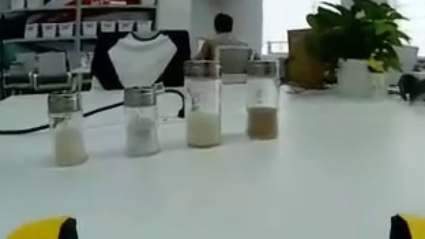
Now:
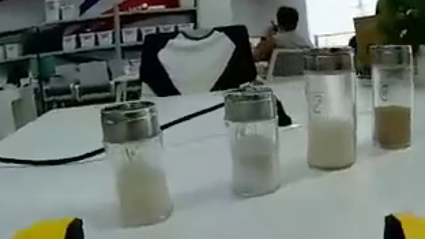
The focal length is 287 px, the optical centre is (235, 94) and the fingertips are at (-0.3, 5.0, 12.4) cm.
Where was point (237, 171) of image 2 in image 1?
[131, 141]
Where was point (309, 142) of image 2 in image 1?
[187, 128]
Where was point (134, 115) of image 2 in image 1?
[68, 97]
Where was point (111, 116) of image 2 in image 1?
[55, 98]
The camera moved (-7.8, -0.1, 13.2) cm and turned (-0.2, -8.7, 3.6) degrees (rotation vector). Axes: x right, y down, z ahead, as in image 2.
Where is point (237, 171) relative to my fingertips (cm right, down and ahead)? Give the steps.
Match in image 1: (131, 141)
Lens distortion: too large to triangulate
Depth by eye ≈ 23.4 cm
Right of the camera = (x − centre x) × depth ÷ focal length = (237 − 235) × 23.4 ÷ 287 = 0.2 cm
Down from the camera = (y − centre y) × depth ÷ focal length = (171 − 94) × 23.4 ÷ 287 = 6.3 cm
From the fingertips = (right, down, depth) − fingertips = (0.2, 6.3, 23.4) − (-0.3, 5.0, 12.4) = (0.5, 1.3, 11.0) cm
Between the fingers? no
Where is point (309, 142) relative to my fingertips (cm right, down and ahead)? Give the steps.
Match in image 1: (187, 128)
Lens distortion: small
Without the rotation = (187, 128) rotated by (0.2, 8.7, -3.6) degrees = (233, 128)
Disparity in x = 233 − 309 = -76 px
Pixels from centre = 233 − 235 = -2 px
Depth = (focal length × move right − pixels from centre × move ahead) ÷ disparity = (287 × (-7.8) − (-2) × 13.2) ÷ (-76) = (-2238.6 − (-26.4)) ÷ (-76) = -2212.2 ÷ (-76) = 29.1 cm
Right of the camera ≈ 7.8 cm
Down from the camera ≈ 5.0 cm
From the fingertips = (right, down, depth) − fingertips = (7.8, 5.0, 29.1) − (-0.3, 5.0, 12.4) = (8.1, 0.0, 16.7) cm
Between the fingers? no
